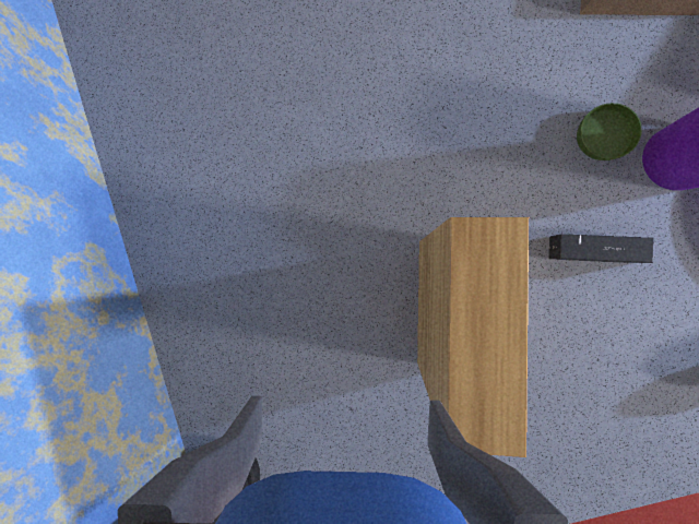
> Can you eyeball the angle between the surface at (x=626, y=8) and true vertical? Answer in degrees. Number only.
0
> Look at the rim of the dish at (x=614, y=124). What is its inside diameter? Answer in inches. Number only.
2.5
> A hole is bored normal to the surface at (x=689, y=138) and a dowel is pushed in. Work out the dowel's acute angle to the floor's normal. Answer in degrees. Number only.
86
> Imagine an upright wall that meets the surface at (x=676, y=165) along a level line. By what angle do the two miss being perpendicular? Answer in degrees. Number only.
86
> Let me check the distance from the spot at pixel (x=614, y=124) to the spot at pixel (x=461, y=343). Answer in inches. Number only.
14.7
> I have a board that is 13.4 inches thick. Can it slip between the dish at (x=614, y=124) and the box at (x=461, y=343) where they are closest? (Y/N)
N
